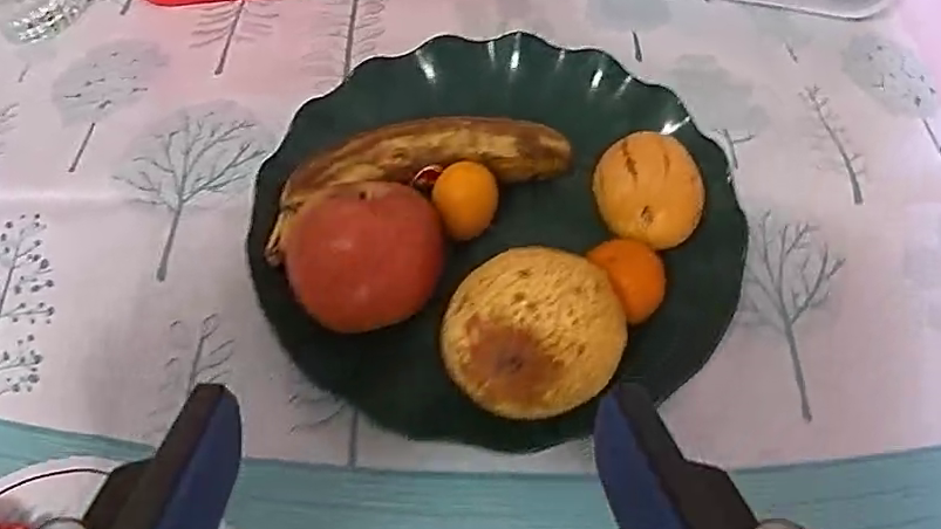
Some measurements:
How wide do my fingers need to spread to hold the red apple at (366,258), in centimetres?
Approximately 7 cm.
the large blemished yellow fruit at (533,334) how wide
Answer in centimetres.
That'd be about 7 cm.
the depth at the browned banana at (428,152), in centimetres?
The browned banana at (428,152) sits about 34 cm away.
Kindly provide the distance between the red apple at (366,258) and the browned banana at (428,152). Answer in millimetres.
~76 mm
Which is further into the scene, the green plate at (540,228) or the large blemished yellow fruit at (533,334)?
That's the green plate.
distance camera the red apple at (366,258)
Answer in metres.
0.29 m, roughly.
